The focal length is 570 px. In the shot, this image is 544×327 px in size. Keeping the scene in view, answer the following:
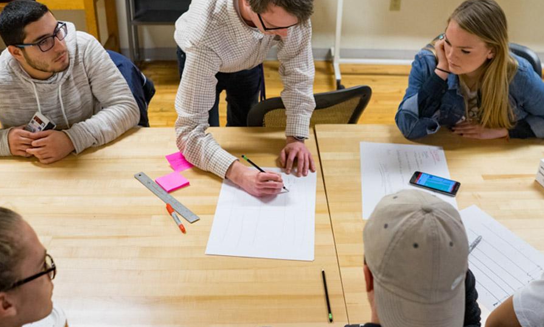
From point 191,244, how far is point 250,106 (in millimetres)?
1047

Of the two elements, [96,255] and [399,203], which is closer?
[399,203]

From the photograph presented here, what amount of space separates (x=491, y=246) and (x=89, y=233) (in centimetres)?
103

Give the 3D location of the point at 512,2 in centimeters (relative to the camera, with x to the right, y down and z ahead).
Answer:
(169, -113, 401)

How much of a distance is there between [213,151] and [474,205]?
77 centimetres

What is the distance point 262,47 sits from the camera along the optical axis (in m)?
1.89

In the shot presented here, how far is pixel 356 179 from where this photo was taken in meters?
1.72

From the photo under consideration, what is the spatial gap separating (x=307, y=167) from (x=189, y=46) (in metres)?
0.50

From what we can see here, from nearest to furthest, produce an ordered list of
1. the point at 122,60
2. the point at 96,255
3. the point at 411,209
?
the point at 411,209
the point at 96,255
the point at 122,60

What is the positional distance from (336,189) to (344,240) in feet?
0.76

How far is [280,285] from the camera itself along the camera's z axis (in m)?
1.34

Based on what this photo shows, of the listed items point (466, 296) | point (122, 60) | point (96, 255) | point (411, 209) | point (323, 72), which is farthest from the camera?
point (323, 72)

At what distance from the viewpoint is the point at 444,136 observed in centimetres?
195

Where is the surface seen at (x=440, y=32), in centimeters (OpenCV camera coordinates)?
(122, -94, 413)

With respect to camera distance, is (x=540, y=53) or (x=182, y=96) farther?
(x=540, y=53)

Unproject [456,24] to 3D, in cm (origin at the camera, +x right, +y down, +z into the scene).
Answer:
(59, -44, 182)

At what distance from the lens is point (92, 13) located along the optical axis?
357cm

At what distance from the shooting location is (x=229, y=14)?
5.63ft

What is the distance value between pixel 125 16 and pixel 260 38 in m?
2.56

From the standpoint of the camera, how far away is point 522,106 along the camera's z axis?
1.91 metres

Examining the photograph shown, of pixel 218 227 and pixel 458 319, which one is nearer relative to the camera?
pixel 458 319

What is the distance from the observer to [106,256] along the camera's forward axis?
1415mm

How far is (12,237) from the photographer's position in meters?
1.03
